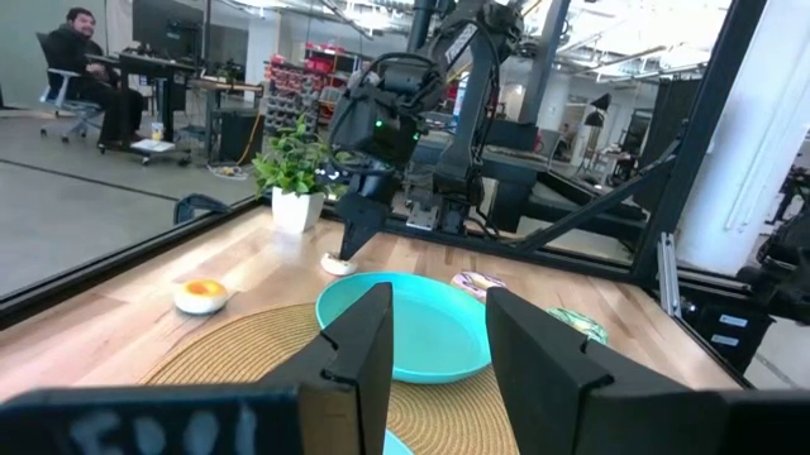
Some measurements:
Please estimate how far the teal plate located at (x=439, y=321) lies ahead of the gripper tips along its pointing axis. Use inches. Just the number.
13.5
